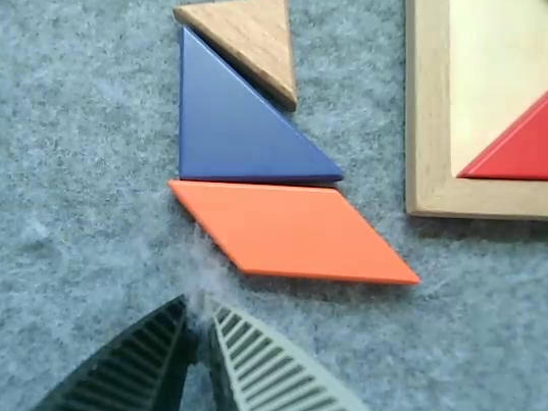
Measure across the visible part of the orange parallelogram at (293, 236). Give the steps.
Actual span ≈ 2.5 cm
Edges: (291, 277), (297, 186)
Span in the image = √((297 − 291)² + (277 − 186)²) = 91 px
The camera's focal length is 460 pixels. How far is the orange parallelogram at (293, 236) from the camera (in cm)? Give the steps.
Distance from the camera = focal length × actual span / span in the image = 460 × 2.5 / 91 = 12.6 cm
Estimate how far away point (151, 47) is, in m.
0.144
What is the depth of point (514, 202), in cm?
12.4
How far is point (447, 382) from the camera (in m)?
0.128
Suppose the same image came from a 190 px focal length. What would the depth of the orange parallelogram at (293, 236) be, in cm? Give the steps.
Distance from the camera = focal length × actual span / span in the image = 190 × 2.5 / 91 = 5.2 cm
